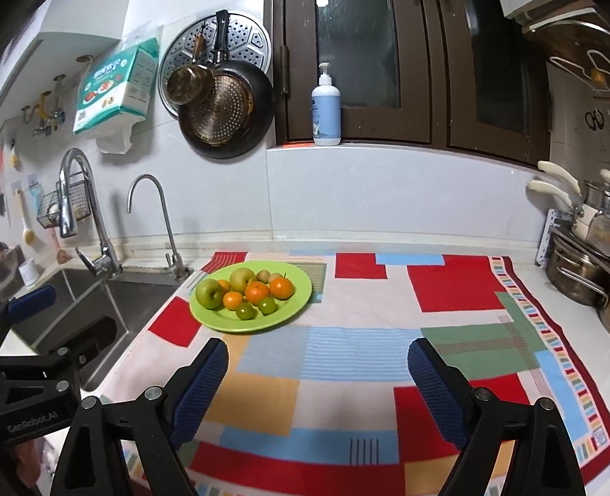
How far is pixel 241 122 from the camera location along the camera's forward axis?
45.9 cm

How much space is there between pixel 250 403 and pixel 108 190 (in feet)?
2.466

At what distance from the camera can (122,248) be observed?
0.675 m

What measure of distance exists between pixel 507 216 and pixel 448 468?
0.579 metres

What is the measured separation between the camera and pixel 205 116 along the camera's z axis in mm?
457

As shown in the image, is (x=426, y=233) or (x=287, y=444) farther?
(x=426, y=233)

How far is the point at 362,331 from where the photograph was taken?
1.166 ft

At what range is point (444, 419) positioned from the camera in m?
0.065

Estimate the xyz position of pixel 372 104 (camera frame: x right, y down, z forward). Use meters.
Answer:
(0.151, -0.337, 0.513)

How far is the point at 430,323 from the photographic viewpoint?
354 mm

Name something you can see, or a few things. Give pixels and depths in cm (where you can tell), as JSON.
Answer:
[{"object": "rack", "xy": [546, 237]}, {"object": "green plate", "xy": [298, 304], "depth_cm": 40.0}, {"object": "soap bottle", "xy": [327, 107], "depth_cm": 47.0}, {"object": "cloth", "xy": [356, 356], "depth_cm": 31.1}]

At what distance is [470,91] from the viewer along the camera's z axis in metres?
0.439

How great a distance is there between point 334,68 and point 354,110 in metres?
0.118

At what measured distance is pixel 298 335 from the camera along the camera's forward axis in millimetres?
355

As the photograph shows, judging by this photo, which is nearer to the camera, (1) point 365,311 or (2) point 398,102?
(1) point 365,311

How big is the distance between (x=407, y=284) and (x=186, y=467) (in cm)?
46.3

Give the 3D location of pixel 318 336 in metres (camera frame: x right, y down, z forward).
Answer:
(0.019, 0.127, 0.350)

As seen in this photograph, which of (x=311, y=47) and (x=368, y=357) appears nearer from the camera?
(x=368, y=357)
